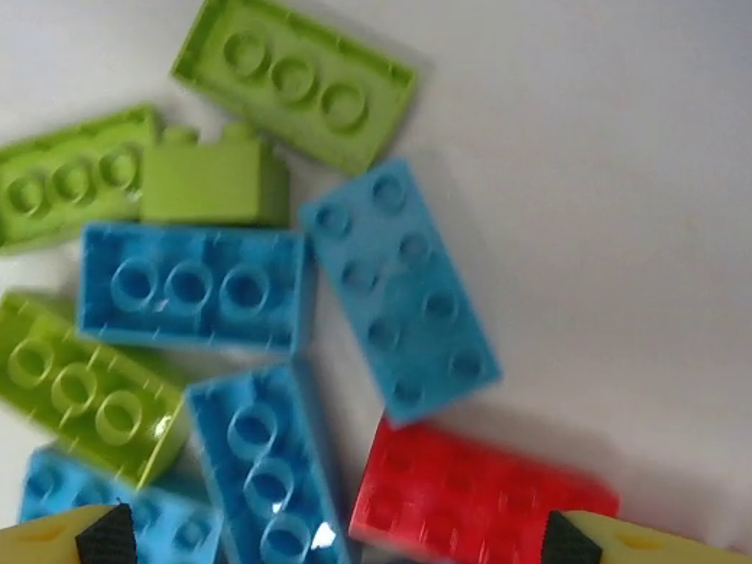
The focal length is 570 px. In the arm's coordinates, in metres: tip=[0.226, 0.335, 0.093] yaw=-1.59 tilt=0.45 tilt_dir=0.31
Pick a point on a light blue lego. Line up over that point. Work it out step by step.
Light blue lego: pixel (271, 479)
Going straight down, the gripper lands at: (372, 449)
Error right in the image ≈ -0.028 m
Error up in the image ≈ -0.010 m
Image right, in the arm's axes = (cos(yaw), sin(yaw)) = (cos(-1.59), sin(-1.59)) = (-0.019, -1.000)
Image up, in the arm's axes = (-sin(yaw), cos(yaw)) = (1.000, -0.019)
Move = error right * image right + error up * image up = -0.028 * (-0.019, -1.000) + (-0.010) * (1.000, -0.019) = (-0.009, 0.028) m
New position = tip + move = (0.226, 0.335) + (-0.009, 0.028) = (0.217, 0.363) m
Length of the move = sqrt((-0.009)^2 + 0.028^2) = 0.029 m
Lined up before the move (within 0.02 m)? 0.029 >= 0.02, so no
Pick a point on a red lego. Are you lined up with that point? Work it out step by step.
Red lego: pixel (444, 496)
Going straight down, the gripper lands at: (372, 449)
Error right in the image ≈ 0.019 m
Error up in the image ≈ -0.012 m
Image right, in the arm's axes = (cos(yaw), sin(yaw)) = (cos(-1.59), sin(-1.59)) = (-0.019, -1.000)
Image up, in the arm's axes = (-sin(yaw), cos(yaw)) = (1.000, -0.019)
Move = error right * image right + error up * image up = 0.019 * (-0.019, -1.000) + (-0.012) * (1.000, -0.019) = (-0.012, -0.019) m
New position = tip + move = (0.226, 0.335) + (-0.012, -0.019) = (0.214, 0.316) m
Length of the move = sqrt((-0.012)^2 + (-0.019)^2) = 0.022 m
Lined up (within 0.02 m)? 0.022 >= 0.02, so no
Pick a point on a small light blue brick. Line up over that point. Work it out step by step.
Small light blue brick: pixel (178, 527)
Going straight down, the gripper lands at: (372, 449)
Error right in the image ≈ -0.055 m
Error up in the image ≈ -0.024 m
Image right, in the arm's axes = (cos(yaw), sin(yaw)) = (cos(-1.59), sin(-1.59)) = (-0.019, -1.000)
Image up, in the arm's axes = (-sin(yaw), cos(yaw)) = (1.000, -0.019)
Move = error right * image right + error up * image up = -0.055 * (-0.019, -1.000) + (-0.024) * (1.000, -0.019) = (-0.023, 0.055) m
New position = tip + move = (0.226, 0.335) + (-0.023, 0.055) = (0.203, 0.390) m
Length of the move = sqrt((-0.023)^2 + 0.055^2) = 0.060 m
Lined up before the move (within 0.02 m)? 0.060 >= 0.02, so no
